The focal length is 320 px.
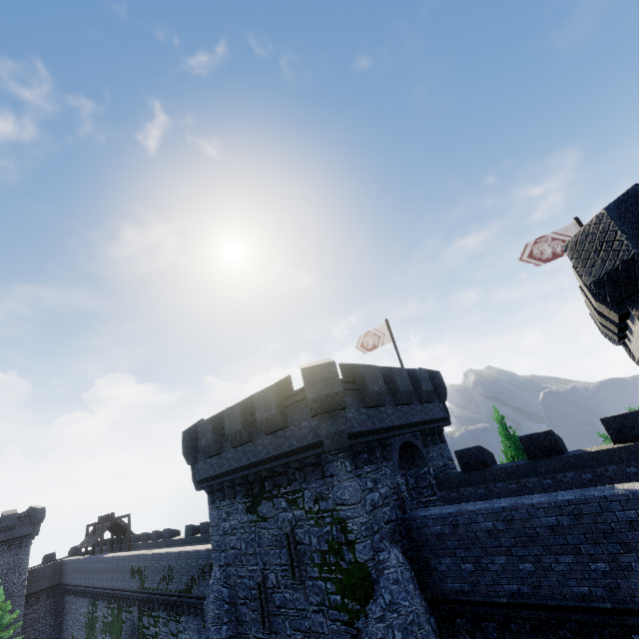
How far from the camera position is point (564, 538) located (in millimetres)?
9320

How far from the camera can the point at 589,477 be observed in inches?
465

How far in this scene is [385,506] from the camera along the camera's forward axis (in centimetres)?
1238

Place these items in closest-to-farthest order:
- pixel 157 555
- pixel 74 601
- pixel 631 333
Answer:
pixel 631 333 < pixel 157 555 < pixel 74 601

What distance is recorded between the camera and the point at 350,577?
1070 cm

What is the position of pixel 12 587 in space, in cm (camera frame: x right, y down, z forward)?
(-3558, 3107, 3703)

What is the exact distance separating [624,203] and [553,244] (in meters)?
10.1

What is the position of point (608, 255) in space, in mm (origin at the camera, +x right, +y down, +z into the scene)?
(6305, -1405, 6969)

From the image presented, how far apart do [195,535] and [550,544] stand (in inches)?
1197

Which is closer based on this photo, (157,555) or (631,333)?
(631,333)

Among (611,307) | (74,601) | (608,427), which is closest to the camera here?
(611,307)

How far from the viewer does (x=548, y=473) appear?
41.4 ft

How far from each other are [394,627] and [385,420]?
661 centimetres

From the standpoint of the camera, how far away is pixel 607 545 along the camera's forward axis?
871 cm

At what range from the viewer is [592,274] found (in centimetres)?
740

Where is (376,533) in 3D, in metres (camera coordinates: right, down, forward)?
(2.05, 7.65, 11.41)

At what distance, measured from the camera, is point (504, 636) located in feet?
33.4

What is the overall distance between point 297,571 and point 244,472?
4448 millimetres

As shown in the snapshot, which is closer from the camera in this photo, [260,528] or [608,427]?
[608,427]

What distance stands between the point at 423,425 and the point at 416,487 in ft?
9.87

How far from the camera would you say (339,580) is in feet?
35.9

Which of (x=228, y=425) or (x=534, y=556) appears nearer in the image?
(x=534, y=556)

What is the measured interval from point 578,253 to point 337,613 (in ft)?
43.3
